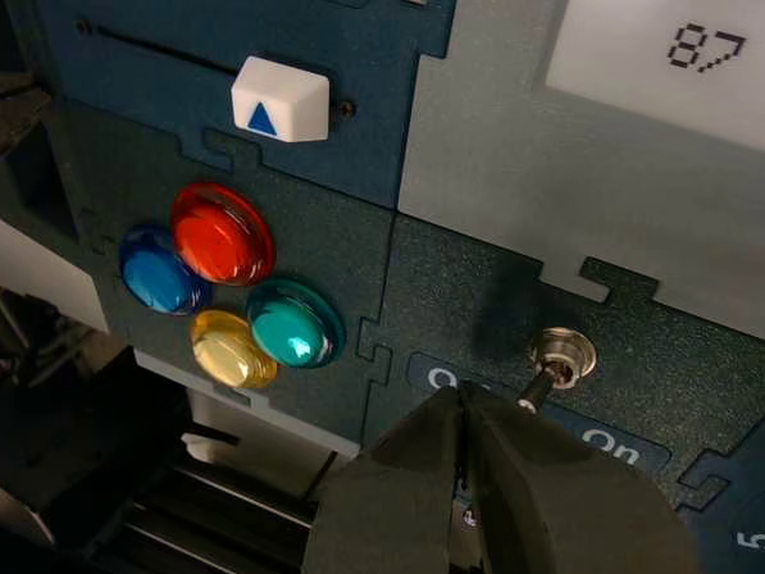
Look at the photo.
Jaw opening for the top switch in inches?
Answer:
0.8
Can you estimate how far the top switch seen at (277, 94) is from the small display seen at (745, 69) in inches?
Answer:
3.5
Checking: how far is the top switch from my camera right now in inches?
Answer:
4.4
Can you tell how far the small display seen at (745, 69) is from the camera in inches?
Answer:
3.7
